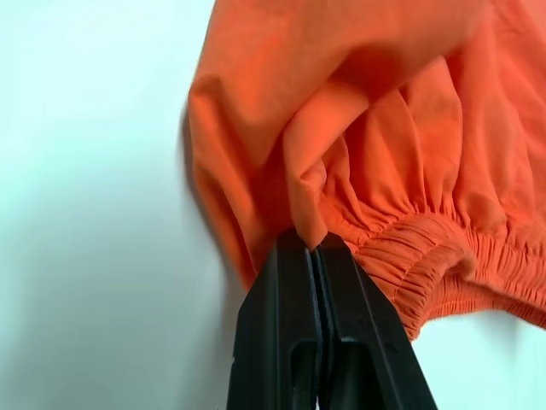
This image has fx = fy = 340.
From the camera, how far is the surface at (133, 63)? From where the picture was taken, the surface at (133, 63) is about 9.4 centimeters away.
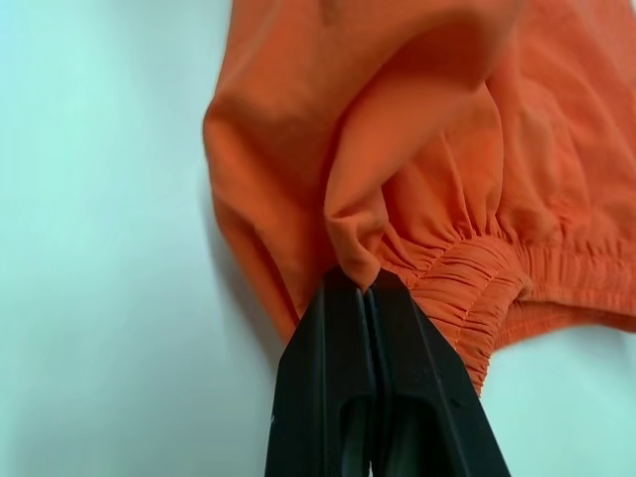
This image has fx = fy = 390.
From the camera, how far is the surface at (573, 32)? From where the picture was taken, the surface at (573, 32) is about 17.1 centimeters away.
